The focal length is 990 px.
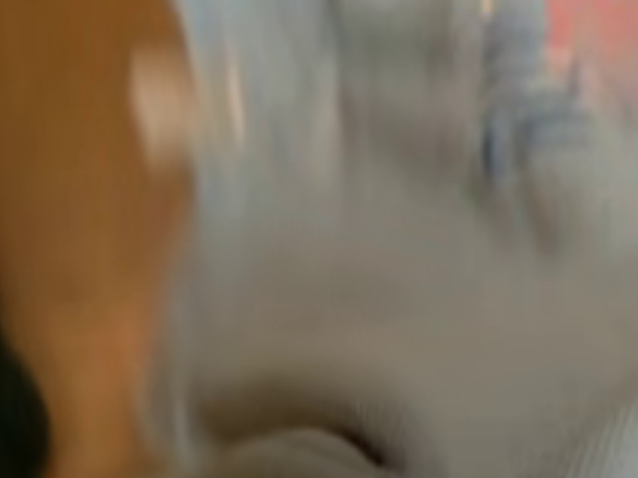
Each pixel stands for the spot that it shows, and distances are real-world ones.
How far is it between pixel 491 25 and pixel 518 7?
16 millimetres

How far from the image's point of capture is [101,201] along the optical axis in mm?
442

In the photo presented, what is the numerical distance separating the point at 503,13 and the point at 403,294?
140 mm

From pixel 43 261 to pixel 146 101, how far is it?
8.2 cm

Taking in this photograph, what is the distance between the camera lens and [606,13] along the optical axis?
44.6 centimetres

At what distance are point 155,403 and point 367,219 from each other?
0.116 metres

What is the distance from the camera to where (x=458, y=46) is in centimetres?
44.1

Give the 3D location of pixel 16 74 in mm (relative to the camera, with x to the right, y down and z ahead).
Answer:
(-132, -74, 454)

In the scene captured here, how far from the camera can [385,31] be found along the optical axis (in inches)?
17.53

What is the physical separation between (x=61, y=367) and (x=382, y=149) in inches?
6.38

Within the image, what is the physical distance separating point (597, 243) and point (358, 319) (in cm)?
10.9

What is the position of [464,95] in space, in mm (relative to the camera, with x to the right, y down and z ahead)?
(66, -65, 437)

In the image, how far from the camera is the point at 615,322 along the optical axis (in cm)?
40.6

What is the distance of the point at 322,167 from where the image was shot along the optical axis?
1.437ft

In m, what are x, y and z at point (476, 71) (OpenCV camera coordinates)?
(0.072, -0.076, 0.438)

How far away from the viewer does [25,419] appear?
35.9 cm

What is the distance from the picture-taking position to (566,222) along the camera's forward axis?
421 millimetres

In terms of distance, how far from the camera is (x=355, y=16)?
1.468ft
